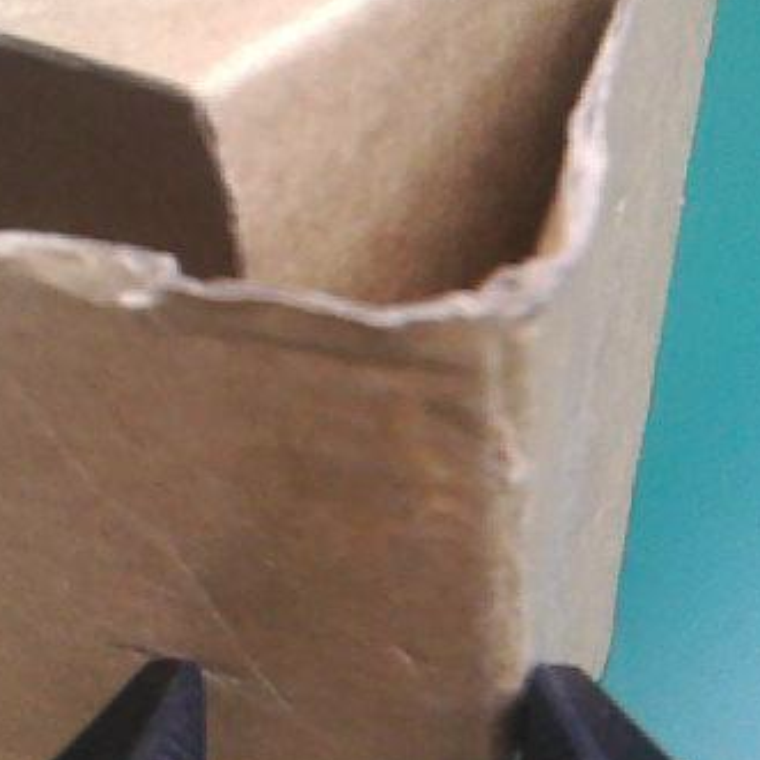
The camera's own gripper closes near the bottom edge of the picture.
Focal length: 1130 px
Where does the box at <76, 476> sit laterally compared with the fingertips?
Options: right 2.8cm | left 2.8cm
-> left 2.8cm
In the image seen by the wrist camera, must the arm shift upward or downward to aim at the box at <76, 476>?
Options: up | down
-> up
